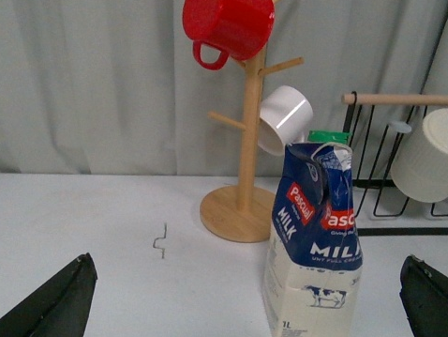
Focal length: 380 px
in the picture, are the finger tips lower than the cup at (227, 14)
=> yes
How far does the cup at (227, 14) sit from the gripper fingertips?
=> 295 mm
